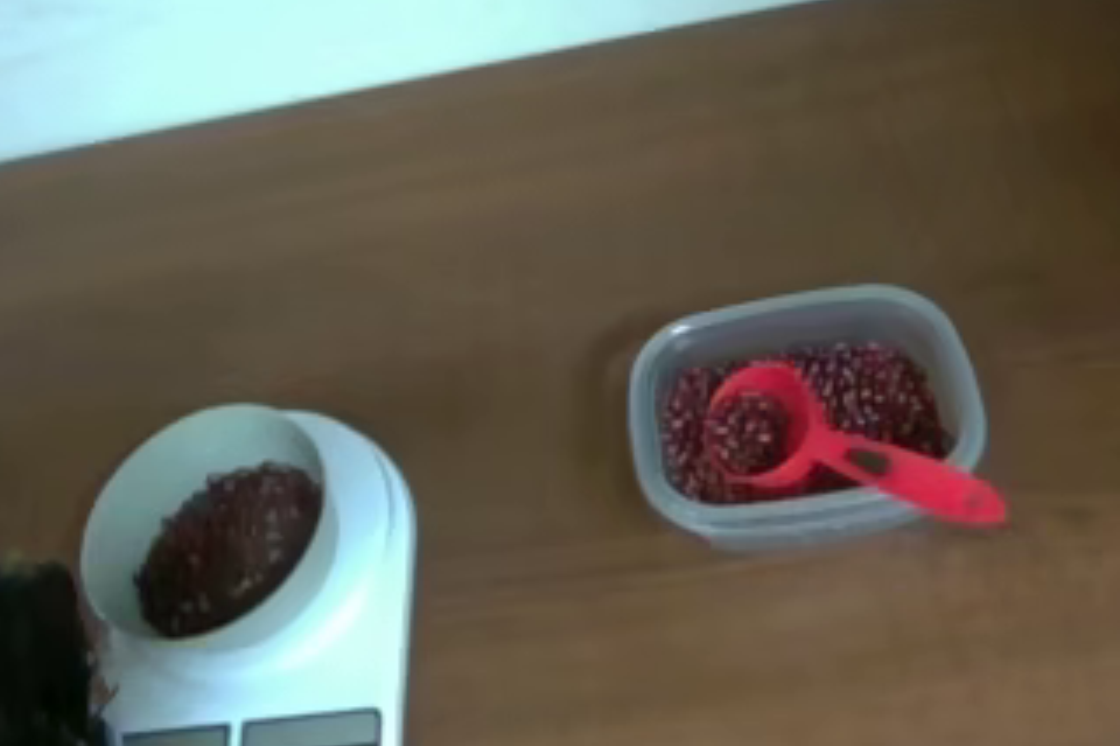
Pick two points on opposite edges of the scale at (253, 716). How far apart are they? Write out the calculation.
Real span: about 13.5 cm
Edge pixels: (106, 625), (407, 625)
Apparent span = 407 - 106 = 301 px
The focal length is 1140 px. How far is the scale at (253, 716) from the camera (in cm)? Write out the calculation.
Depth = focal length * real span / apparent span = 1140 * 13.5 / 301 = 51.1 cm
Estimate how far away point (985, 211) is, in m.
0.685
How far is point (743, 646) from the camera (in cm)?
53.8
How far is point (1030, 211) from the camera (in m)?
0.679
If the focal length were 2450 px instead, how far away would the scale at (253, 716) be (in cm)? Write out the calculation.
Depth = focal length * real span / apparent span = 2450 * 13.5 / 301 = 109.9 cm
